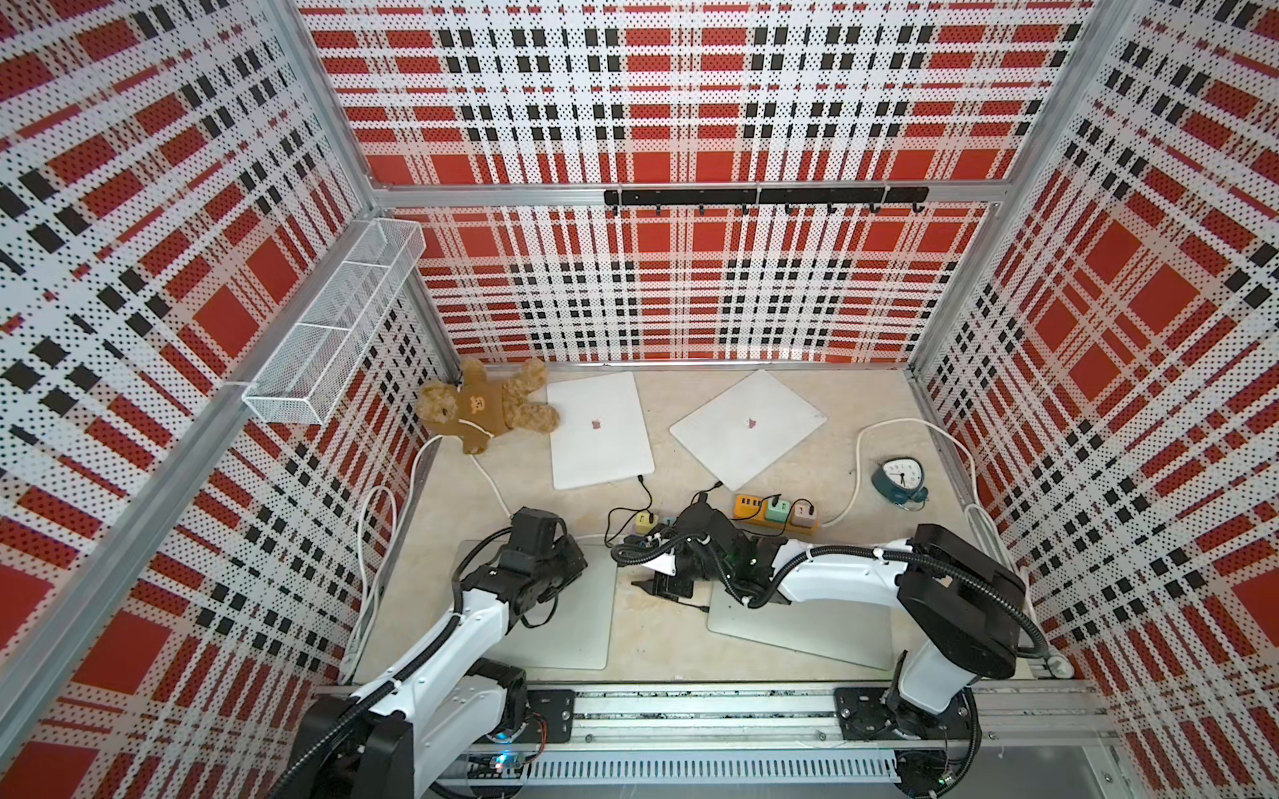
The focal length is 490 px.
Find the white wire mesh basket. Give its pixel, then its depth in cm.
(303, 380), 69.5 cm
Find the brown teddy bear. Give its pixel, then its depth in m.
(476, 408), 1.047 m
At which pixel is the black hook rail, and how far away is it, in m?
(702, 198), 0.897 m
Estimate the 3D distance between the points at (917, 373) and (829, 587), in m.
0.902
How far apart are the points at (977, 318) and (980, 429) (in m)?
0.240
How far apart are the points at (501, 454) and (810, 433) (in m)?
0.688
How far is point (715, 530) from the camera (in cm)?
65.1
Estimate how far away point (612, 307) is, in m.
1.161
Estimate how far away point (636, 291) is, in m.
1.126
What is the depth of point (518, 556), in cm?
67.3
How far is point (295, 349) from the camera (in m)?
0.700
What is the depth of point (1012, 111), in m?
0.822
